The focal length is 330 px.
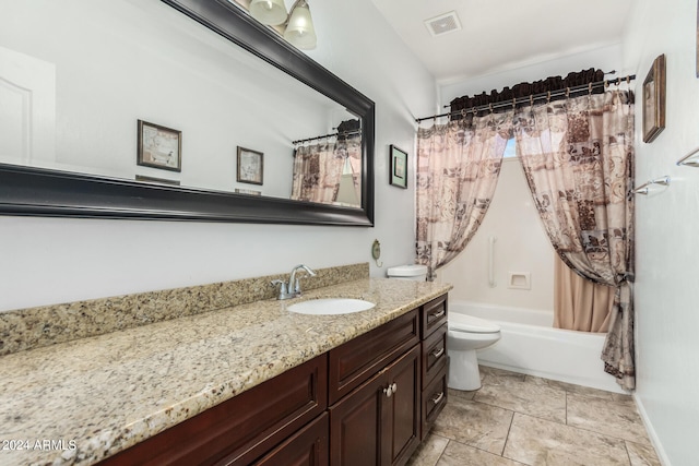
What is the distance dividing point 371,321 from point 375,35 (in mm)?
2020

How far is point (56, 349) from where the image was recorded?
76 centimetres

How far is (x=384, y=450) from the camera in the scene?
48.8 inches

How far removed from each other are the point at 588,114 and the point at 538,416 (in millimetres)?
2010

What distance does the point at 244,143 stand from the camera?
4.24ft

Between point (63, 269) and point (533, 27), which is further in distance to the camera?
point (533, 27)

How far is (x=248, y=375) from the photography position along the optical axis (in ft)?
2.15

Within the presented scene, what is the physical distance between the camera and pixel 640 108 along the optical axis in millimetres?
1955

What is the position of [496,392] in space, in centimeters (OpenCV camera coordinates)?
(101, 109, 225)

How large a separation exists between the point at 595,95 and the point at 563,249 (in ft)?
3.55

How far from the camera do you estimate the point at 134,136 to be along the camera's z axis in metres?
0.95

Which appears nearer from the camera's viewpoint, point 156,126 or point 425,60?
point 156,126

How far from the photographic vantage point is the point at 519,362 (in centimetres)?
255

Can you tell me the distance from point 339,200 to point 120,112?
1100mm

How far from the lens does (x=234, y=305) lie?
1.23 m

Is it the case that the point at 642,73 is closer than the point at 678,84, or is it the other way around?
the point at 678,84

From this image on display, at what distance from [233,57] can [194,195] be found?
0.57 metres

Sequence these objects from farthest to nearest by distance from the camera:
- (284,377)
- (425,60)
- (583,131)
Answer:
(425,60)
(583,131)
(284,377)

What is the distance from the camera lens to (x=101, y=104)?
0.88 meters

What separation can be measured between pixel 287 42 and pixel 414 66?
1683 millimetres

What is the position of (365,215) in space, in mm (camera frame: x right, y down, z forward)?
(99, -109, 2047)

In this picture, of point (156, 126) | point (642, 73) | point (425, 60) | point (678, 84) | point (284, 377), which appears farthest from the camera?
point (425, 60)

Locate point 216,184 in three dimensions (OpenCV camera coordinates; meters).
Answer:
(-0.48, -0.18, 1.19)
